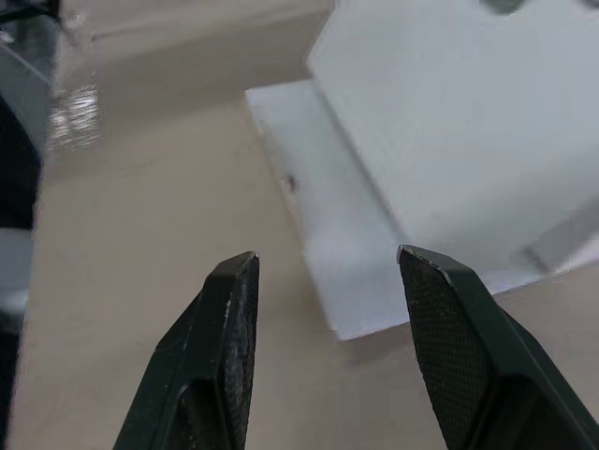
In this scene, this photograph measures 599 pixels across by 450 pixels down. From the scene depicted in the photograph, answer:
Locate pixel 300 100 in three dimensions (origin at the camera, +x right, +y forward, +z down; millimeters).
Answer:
(0, 210, -71)

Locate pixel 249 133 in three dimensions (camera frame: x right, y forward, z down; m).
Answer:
(-0.028, 0.202, -0.051)

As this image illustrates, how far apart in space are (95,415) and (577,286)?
0.601 ft

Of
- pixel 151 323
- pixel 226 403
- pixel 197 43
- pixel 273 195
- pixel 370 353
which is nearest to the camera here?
pixel 226 403

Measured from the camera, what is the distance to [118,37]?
273 millimetres

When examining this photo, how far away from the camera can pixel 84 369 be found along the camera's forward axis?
14.3cm

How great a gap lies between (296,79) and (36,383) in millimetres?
196

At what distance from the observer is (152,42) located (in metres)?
0.264

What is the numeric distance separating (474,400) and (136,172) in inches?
7.35

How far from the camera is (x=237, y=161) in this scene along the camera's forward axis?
192 millimetres

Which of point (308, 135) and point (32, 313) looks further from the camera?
point (308, 135)

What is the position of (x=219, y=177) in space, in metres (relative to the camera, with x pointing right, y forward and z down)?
(-0.041, 0.188, -0.025)

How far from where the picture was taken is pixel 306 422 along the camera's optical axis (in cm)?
10.7

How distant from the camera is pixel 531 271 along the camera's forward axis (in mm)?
138

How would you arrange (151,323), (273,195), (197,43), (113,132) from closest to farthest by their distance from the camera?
(151,323)
(273,195)
(113,132)
(197,43)

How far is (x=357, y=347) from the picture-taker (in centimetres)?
12.9

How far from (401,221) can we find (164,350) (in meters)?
0.117

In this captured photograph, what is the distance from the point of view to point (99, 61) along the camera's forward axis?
0.259 metres

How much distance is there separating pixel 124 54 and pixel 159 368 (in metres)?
0.265

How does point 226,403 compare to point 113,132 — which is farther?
point 113,132

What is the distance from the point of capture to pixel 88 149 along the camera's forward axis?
0.211m

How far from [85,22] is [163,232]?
0.225 meters
